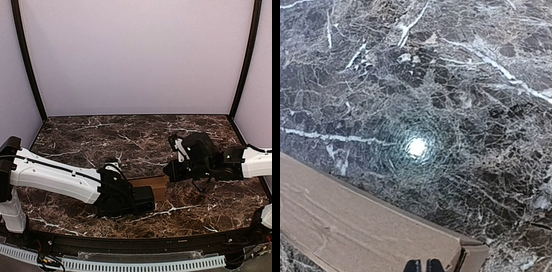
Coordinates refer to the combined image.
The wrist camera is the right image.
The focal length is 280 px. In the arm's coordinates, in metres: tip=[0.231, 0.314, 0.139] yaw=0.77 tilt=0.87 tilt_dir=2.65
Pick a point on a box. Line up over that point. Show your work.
Box: pixel (334, 219)
Where the gripper would land: (451, 260)
Gap right in the image ≈ -0.064 m
Gap up in the image ≈ 0.020 m
Image right, in the arm's axes = (cos(yaw), sin(yaw)) = (cos(0.77), sin(0.77)) = (0.718, 0.696)
Image up, in the arm's axes = (-sin(yaw), cos(yaw)) = (-0.696, 0.718)
Move = gap right × image right + gap up × image up = -0.064 × (0.718, 0.696) + 0.020 × (-0.696, 0.718) = (-0.060, -0.030) m
Target = tip + move = (0.231, 0.314) + (-0.060, -0.030) = (0.171, 0.284) m
Distance to move = √((-0.060)² + (-0.030)²) = 0.067 m
Lined up already (within 0.02 m)? 0.067 ≥ 0.02, so no
